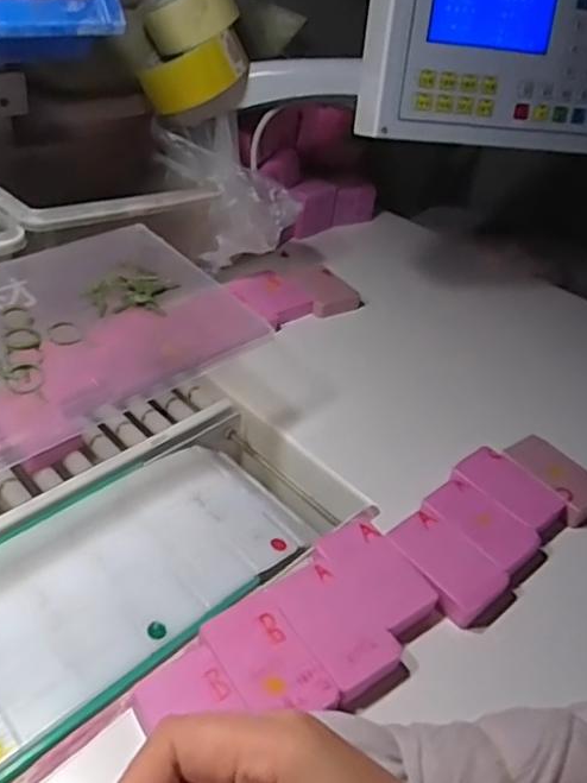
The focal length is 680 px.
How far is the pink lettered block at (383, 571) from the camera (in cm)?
41.7
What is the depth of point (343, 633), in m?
0.37
